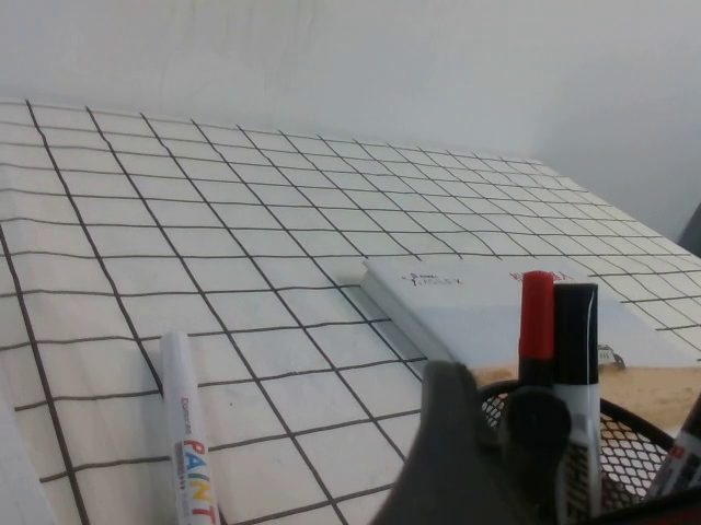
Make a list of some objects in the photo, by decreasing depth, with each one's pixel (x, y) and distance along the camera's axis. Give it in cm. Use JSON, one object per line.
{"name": "white paint marker", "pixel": [196, 504], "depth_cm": 23.6}
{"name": "black mesh pen holder", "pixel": [633, 450], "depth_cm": 22.3}
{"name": "red marker", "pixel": [536, 352], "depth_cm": 19.2}
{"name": "white paint marker", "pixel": [575, 378], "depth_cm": 19.1}

